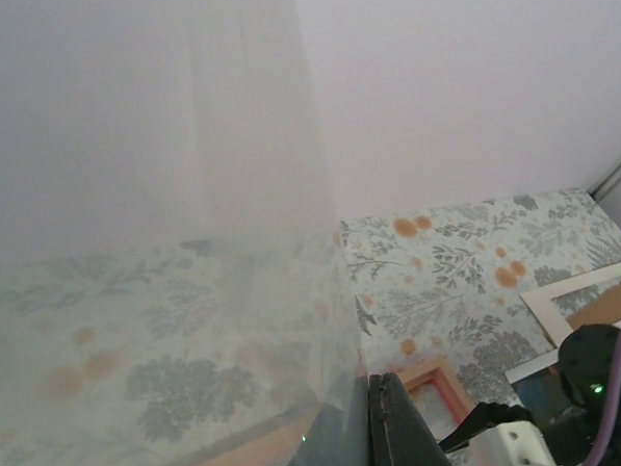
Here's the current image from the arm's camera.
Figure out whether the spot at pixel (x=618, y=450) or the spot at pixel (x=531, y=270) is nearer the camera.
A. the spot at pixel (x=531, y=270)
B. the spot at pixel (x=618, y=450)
B
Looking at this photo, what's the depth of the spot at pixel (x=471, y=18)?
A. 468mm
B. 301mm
A
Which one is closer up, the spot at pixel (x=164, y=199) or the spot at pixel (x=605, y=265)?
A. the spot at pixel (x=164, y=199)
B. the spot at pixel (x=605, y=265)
A
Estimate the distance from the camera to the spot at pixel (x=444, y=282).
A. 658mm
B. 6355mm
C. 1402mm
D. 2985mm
A
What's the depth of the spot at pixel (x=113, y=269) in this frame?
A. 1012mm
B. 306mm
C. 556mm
C
